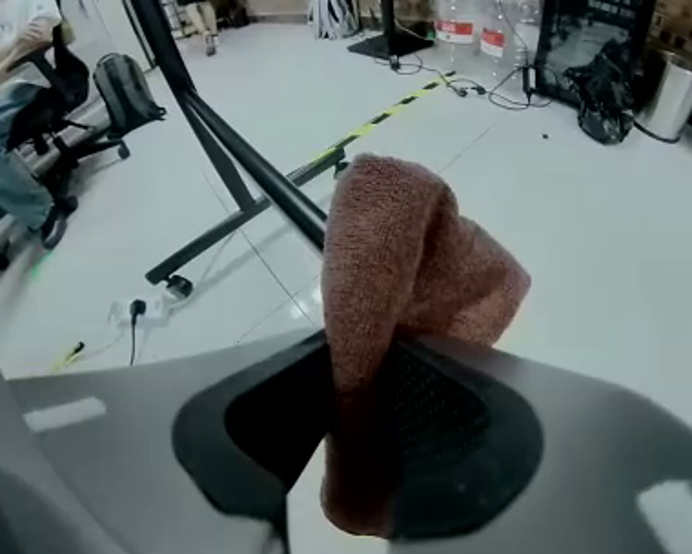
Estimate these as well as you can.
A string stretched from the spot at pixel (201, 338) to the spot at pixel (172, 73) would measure 19.4 inches.
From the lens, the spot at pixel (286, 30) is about 70.8 inches away.
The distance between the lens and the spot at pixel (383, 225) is 3.8 inches.
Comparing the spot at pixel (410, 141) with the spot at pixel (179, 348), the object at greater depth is the spot at pixel (410, 141).
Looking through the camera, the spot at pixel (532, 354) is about 16.9 inches away.
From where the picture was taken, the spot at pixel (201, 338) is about 22.0 inches away.
